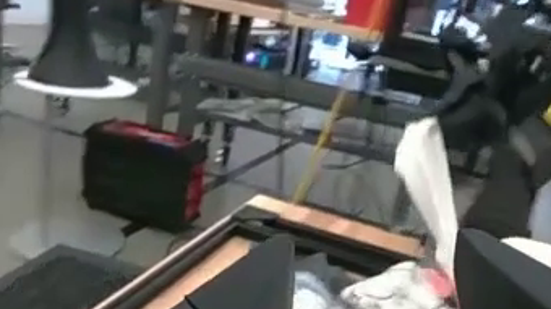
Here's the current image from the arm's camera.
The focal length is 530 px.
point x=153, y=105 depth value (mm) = 2906
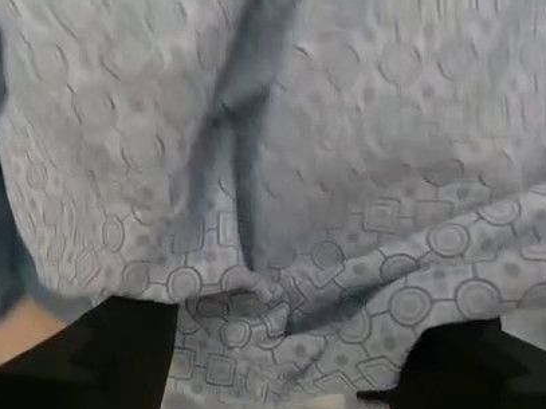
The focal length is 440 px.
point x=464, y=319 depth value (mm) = 78
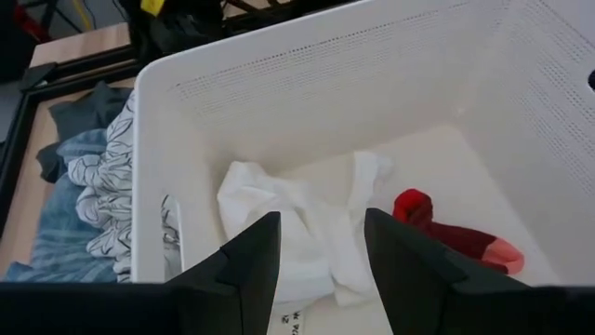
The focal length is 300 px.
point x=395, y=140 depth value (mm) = 435
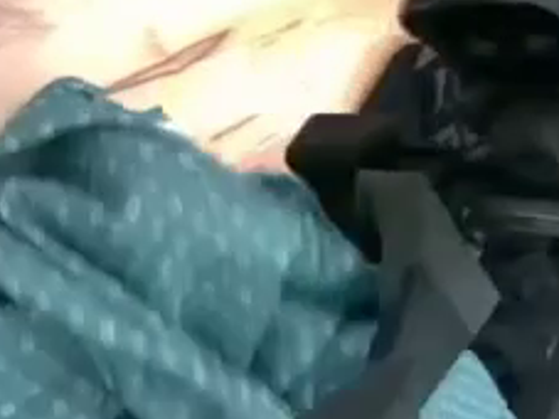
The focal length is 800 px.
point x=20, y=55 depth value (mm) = 370
